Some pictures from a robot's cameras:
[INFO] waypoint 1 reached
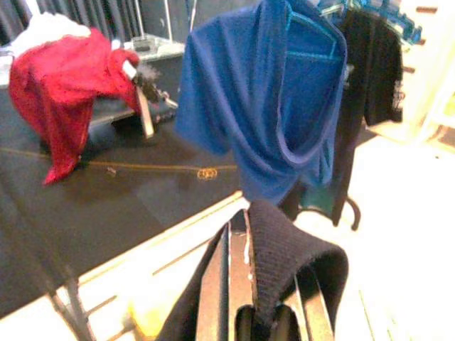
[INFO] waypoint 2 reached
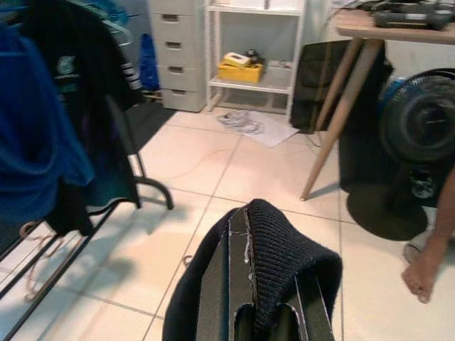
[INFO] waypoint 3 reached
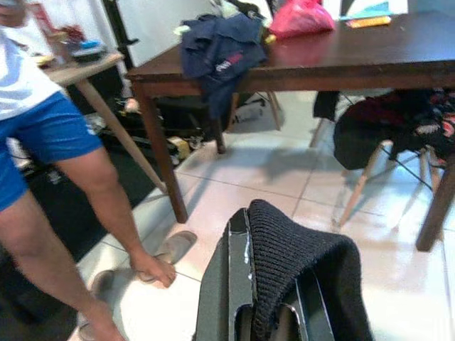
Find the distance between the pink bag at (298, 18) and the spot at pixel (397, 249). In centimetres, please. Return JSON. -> {"answer_cm": 86.8}
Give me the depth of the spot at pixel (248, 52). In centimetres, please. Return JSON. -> {"answer_cm": 77.5}
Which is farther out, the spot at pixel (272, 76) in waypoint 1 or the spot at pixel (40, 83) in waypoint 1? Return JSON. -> {"answer": "spot at pixel (40, 83) in waypoint 1"}
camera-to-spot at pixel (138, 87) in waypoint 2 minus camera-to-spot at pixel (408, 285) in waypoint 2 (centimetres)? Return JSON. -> {"answer_cm": -13.3}
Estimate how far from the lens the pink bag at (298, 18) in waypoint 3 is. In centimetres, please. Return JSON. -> {"answer_cm": 93.6}
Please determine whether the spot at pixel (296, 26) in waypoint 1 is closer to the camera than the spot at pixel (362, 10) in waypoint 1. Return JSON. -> {"answer": true}
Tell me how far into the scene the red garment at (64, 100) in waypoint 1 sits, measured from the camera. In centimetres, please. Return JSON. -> {"answer_cm": 129.6}
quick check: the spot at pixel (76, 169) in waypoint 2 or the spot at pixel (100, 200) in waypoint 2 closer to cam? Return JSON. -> {"answer": "spot at pixel (76, 169) in waypoint 2"}
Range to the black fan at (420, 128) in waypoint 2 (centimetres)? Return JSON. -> {"answer_cm": 92.8}
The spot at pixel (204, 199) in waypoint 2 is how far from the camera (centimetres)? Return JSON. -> {"answer_cm": 122.5}
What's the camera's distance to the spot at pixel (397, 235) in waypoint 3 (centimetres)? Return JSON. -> {"answer_cm": 107.1}
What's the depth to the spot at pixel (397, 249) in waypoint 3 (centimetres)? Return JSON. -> {"answer_cm": 102.3}
